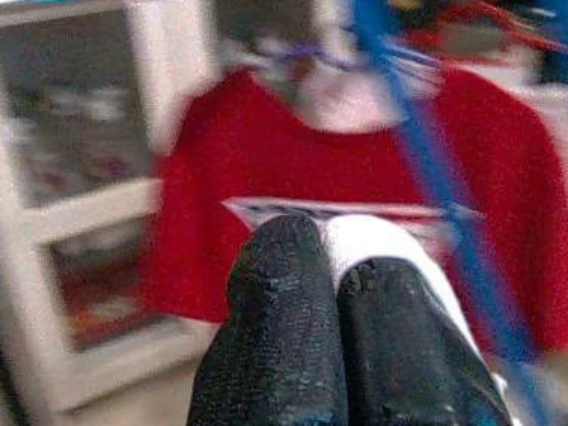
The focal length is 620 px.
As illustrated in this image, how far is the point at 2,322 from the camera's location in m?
0.53

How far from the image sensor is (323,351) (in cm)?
6.6

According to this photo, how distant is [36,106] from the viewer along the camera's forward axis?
98.7 centimetres

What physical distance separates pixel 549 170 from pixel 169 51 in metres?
0.67

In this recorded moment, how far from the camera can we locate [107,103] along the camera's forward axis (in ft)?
3.35

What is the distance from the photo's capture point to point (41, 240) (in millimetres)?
1032

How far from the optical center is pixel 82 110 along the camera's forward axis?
3.354 ft

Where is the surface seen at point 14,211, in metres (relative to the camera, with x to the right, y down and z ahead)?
(-0.440, -0.002, 0.986)

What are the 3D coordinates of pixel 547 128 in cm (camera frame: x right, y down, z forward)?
(22.0, -7.1, 51.3)

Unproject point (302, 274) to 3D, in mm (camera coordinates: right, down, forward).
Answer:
(2, 8, 76)

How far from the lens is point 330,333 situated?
0.07 meters

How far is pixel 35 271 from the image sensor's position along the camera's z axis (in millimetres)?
1047

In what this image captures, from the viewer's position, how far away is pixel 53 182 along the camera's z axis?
41.21 inches
